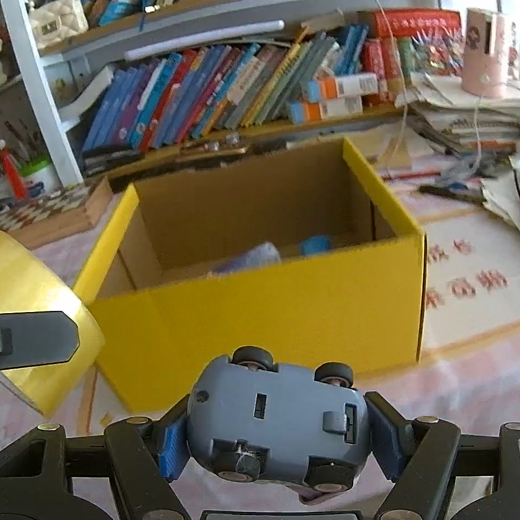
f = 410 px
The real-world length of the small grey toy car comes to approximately 5.0 centimetres.
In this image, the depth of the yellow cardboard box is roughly 26.2 centimetres.
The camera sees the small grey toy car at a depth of 10.4 centimetres.
